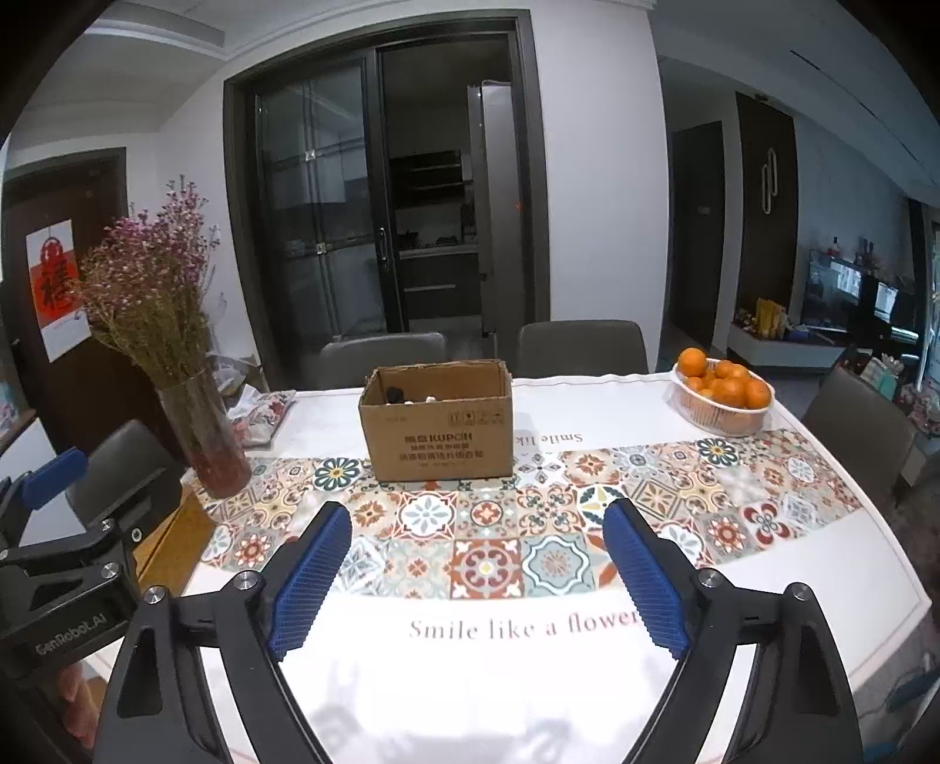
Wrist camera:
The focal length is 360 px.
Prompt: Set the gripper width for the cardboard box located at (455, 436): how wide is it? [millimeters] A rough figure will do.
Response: 223 mm

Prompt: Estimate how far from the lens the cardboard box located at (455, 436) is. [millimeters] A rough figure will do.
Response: 541 mm

